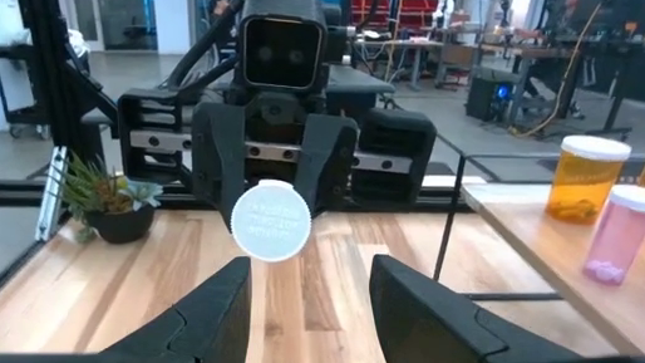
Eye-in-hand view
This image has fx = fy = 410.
Which way should a wrist camera swing, right or left, to re-center its view from the white cap at (x=270, y=221) to the white-capped pink bottle at (x=635, y=206)? Return JSON. Answer: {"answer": "right"}
If a photographer sorted just the white cap at (x=270, y=221) and the white-capped pink bottle at (x=635, y=206) into near and far layers, would the white-capped pink bottle at (x=635, y=206) go in the foreground or the background? Return JSON. Answer: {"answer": "the background"}
Which sits closer to the frame's left border: the white cap at (x=270, y=221) or the white-capped pink bottle at (x=635, y=206)? Return JSON. Answer: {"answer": "the white cap"}
